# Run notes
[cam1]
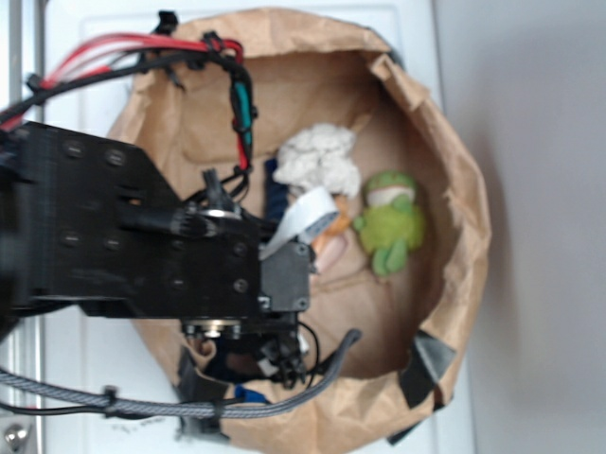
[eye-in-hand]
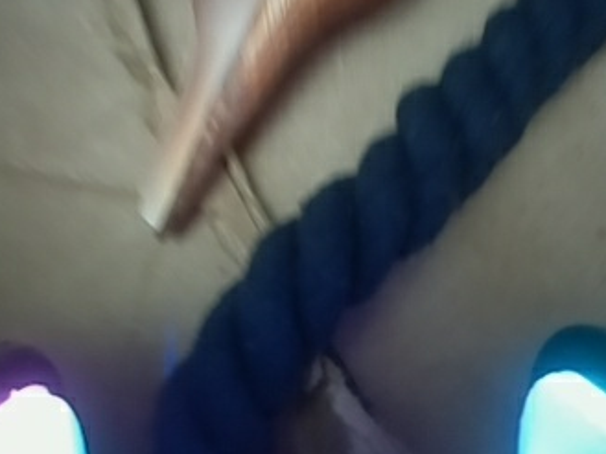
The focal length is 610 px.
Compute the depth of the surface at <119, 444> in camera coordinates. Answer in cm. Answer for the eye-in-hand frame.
Its depth is about 11.0 cm.

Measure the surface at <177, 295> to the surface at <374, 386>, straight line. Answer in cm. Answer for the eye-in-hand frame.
approx 4.0 cm

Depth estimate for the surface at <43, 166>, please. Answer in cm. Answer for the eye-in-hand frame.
Somewhere near 11.1 cm.

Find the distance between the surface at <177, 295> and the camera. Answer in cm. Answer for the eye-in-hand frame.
The camera is 11.1 cm from the surface at <177, 295>.

